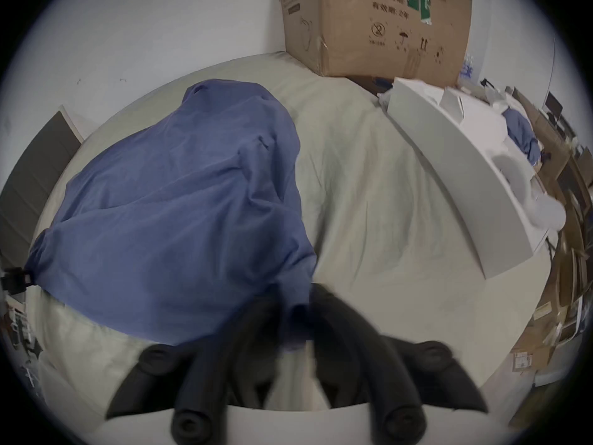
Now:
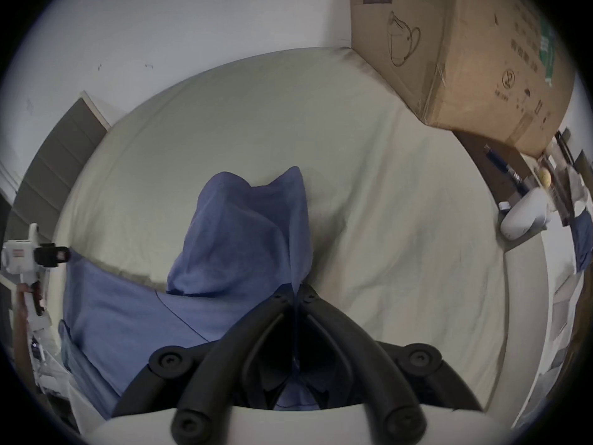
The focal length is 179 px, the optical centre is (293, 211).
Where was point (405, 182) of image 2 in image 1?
[296, 92]
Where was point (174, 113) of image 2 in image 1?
[152, 104]
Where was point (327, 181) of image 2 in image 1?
hidden
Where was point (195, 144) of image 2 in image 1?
[173, 108]
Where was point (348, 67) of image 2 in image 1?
[277, 61]
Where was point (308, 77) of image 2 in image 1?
[247, 69]
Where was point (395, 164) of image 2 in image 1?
[291, 88]
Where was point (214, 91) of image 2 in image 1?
[181, 87]
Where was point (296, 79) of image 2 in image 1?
[239, 71]
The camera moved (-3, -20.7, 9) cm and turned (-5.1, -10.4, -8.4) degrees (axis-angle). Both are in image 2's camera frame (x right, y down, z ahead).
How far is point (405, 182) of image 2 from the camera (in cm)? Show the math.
In image 1: (296, 92)
Lens distortion: too large to triangulate
Estimated depth ≈ 16.4 cm
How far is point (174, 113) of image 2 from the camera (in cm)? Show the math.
In image 1: (152, 104)
Lens distortion: too large to triangulate
Estimated depth ≈ 35.4 cm
